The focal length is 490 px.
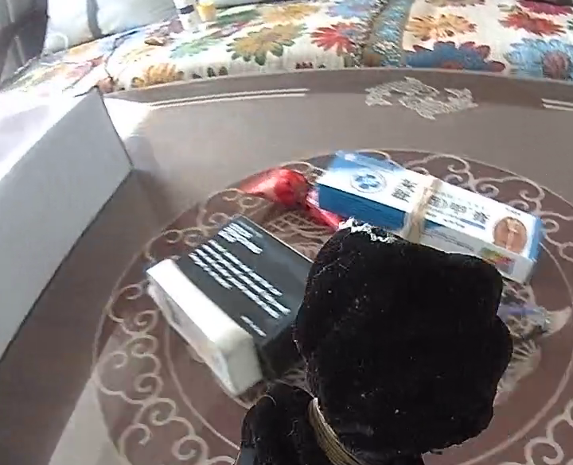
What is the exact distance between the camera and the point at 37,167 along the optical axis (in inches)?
14.50

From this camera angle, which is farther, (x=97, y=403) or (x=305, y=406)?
(x=97, y=403)

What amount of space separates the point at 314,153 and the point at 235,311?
21.2 cm

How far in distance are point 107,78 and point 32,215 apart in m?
0.78

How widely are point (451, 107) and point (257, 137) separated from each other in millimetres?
192

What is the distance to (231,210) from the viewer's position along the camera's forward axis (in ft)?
1.29

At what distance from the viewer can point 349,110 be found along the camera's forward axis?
1.589 feet

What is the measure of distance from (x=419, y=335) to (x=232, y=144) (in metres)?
0.41

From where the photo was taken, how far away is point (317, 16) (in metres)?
1.02

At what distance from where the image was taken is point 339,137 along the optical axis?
17.57 inches

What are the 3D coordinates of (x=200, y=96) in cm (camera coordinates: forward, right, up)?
(60.0, -10.9, 17.5)

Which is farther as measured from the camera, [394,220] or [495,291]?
[394,220]

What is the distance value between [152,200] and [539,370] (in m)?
0.34

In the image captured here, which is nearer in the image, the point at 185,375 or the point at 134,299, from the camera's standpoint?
the point at 185,375

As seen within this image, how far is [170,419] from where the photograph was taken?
257 millimetres

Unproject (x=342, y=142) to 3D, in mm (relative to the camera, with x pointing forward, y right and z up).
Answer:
(438, 49, 82)

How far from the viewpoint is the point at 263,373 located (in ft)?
0.84

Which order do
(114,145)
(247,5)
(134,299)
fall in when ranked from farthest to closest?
(247,5)
(114,145)
(134,299)

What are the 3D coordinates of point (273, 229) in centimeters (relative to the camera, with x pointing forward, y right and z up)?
(36.2, -1.0, 0.2)

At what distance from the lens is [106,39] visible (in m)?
1.38

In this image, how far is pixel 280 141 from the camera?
1.515 feet

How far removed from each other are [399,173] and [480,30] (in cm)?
68.1

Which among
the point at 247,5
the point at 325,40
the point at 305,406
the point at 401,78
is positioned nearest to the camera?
the point at 305,406
